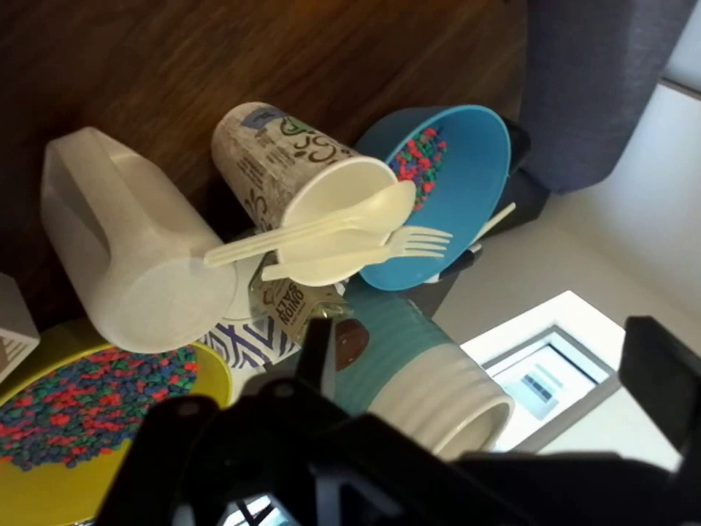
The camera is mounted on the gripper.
[request] Find the depth of the cup seen at (289, 162). (Unit: metres) Digits only.
[reply] 0.308
[request] Find the depth of point (556, 167). (Unit: metres) Digits only.
[reply] 1.558
[request] Find the depth of point (296, 380). (Unit: metres) Digits only.
[reply] 0.118
[request] Find the depth of point (699, 50). (Unit: metres) Digits only.
[reply] 1.441
[request] Find the depth of point (652, 168). (Unit: metres) Digits only.
[reply] 1.609
[request] Find the depth of point (580, 105). (Unit: metres) Digits only.
[reply] 1.437
[request] Tell me the distance between the camera and point (388, 187). (Unit: metres) Digits only.
[reply] 0.327
